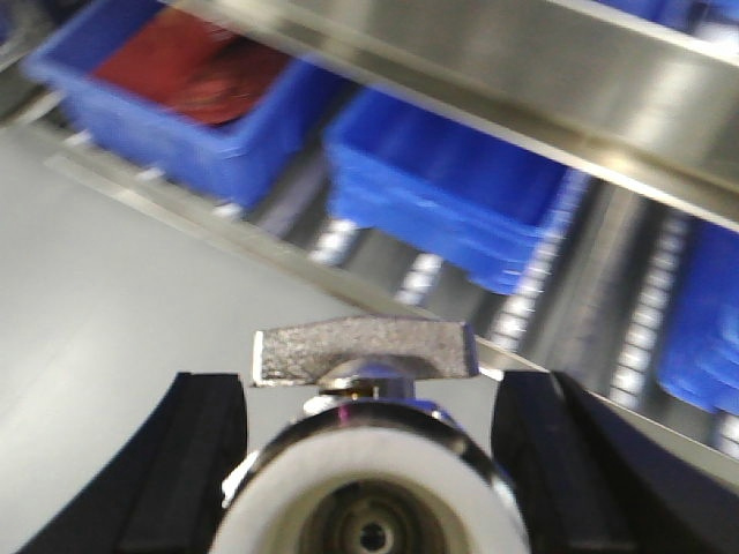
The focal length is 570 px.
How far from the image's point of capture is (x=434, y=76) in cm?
39.0

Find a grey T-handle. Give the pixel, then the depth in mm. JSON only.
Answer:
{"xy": [364, 350], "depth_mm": 125}

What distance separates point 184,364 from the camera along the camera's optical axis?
100.7cm

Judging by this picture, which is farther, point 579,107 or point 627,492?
point 579,107

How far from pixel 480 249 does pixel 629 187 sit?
426 mm

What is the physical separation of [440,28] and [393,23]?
1.44 inches

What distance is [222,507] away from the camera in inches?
3.80

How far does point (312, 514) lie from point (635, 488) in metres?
0.051

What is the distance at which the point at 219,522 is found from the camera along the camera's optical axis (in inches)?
3.70

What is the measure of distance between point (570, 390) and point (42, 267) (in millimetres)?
1117

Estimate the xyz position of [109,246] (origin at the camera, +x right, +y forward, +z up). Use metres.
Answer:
(-0.469, 1.027, 0.021)

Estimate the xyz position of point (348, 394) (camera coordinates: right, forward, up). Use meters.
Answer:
(-0.005, 0.120, -0.029)

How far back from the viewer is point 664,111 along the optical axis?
322 mm

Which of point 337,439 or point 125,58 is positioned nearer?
point 337,439

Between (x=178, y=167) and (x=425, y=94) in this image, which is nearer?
(x=425, y=94)

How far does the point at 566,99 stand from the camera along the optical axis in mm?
352

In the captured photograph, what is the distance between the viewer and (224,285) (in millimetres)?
1003

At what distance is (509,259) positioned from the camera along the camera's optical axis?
2.563 feet
